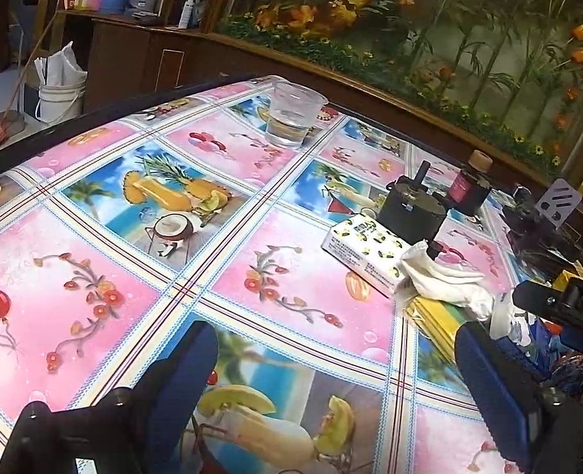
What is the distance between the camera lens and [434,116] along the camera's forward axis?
1.25 metres

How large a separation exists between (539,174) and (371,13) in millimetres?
1016

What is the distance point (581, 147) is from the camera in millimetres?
1095

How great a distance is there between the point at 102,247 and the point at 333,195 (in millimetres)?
251

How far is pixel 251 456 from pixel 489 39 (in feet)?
5.08

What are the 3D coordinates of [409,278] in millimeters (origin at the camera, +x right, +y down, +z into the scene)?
(93, 33, 256)

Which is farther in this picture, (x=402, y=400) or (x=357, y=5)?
(x=357, y=5)

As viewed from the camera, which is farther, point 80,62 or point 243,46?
point 80,62

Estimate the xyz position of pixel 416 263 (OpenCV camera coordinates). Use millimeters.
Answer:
(96, 21, 249)

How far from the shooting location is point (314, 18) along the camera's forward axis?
120.6cm

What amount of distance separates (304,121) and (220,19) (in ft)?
4.20

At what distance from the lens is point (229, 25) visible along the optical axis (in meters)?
1.33

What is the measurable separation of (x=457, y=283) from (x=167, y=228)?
0.23 metres

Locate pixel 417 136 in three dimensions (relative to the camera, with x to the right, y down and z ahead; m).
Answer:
(0.506, -0.410, 1.270)

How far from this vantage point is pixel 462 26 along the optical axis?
3.504ft

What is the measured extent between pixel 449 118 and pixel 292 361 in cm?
135.5

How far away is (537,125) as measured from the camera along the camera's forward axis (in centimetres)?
116.9

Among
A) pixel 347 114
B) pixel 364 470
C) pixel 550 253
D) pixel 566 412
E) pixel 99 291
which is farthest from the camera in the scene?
pixel 347 114

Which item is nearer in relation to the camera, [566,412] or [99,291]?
[566,412]

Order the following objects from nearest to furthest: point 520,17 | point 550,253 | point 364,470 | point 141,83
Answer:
1. point 364,470
2. point 550,253
3. point 520,17
4. point 141,83

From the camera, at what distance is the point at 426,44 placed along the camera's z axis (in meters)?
1.16

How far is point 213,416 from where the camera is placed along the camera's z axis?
152 millimetres

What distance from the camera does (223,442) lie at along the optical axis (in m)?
0.14
